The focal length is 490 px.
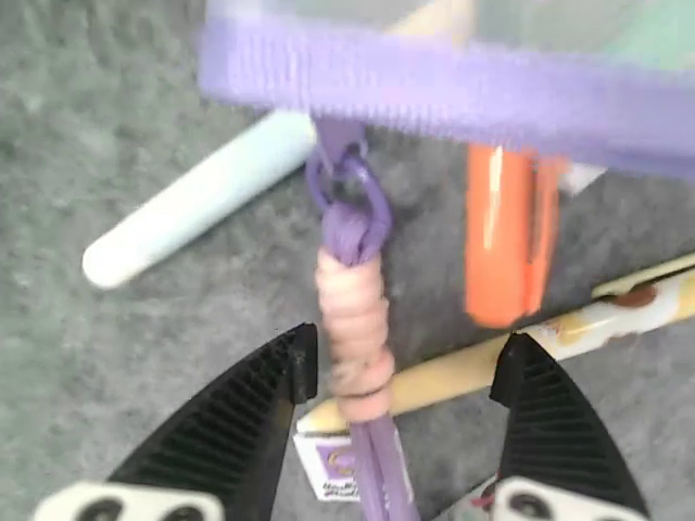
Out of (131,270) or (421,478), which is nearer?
(131,270)

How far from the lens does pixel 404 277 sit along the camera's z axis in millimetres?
127

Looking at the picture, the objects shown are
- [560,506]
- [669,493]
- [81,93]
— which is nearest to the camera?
[560,506]

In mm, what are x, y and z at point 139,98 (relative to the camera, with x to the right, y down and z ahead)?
(-49, -37, 111)

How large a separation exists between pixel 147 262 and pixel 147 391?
4.2 centimetres

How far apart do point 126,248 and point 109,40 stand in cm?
4.6

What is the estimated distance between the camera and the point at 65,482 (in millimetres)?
147

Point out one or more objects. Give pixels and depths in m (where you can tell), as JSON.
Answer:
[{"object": "tag", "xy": [331, 468], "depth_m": 0.144}, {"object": "pull cord", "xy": [353, 315]}, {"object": "purple zip band", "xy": [456, 91]}]

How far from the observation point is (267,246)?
124 millimetres

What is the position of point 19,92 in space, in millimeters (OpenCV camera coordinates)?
(-76, -38, 110)

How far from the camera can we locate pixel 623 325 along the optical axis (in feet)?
0.410

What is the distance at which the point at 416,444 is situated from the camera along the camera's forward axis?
0.145m

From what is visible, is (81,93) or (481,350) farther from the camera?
(481,350)

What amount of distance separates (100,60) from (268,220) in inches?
1.98

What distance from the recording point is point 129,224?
113 millimetres

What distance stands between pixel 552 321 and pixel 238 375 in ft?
0.265

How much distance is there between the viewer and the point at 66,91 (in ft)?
0.361

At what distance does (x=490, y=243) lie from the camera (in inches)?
4.14
